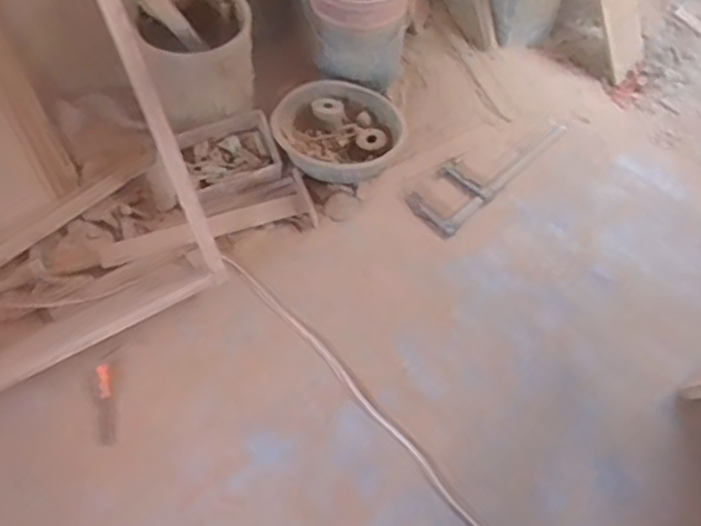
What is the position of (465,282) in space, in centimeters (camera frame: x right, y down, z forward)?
(29.5, 5.1, 166.4)

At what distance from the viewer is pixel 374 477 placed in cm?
140.4

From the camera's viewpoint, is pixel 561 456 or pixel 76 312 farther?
pixel 76 312

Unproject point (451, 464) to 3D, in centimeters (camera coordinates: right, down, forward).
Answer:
(22.8, 45.3, 145.6)

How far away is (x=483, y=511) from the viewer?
1.41m

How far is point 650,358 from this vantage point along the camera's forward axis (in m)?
1.52

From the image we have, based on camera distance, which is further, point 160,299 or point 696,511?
point 160,299

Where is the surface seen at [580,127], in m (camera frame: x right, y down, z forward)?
(0.663, -0.392, 1.867)

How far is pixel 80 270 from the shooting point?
165.4cm

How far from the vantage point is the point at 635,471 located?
4.744 feet

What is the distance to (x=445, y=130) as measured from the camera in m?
1.85

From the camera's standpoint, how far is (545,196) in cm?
178.4

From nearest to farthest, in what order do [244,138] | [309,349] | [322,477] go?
1. [322,477]
2. [309,349]
3. [244,138]

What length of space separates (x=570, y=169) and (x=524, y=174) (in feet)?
0.44

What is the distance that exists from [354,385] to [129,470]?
1.713 feet

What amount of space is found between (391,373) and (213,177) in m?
0.70

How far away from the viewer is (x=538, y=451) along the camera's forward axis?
1.47 meters

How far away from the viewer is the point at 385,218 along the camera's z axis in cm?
176.4

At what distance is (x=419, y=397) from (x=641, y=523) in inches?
21.53

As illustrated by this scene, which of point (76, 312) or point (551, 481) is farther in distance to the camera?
point (76, 312)

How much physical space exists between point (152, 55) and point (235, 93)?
229 mm

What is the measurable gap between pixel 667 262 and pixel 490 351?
54.1cm

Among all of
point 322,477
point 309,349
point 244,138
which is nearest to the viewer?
point 322,477
